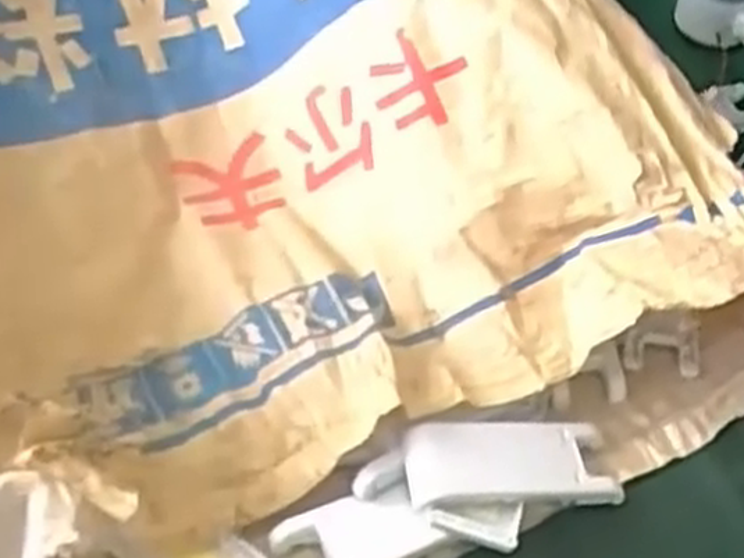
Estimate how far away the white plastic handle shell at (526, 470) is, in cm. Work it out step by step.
Edges: (408, 490), (621, 484)
Real span ≈ 9.5 cm
Span in pixels = √((621 - 408)² + (490 - 484)²) = 213 px
Focal length ≈ 1050 px
Depth = focal length × real span / span in pixels = 1050 × 9.5 / 213 = 46.8 cm
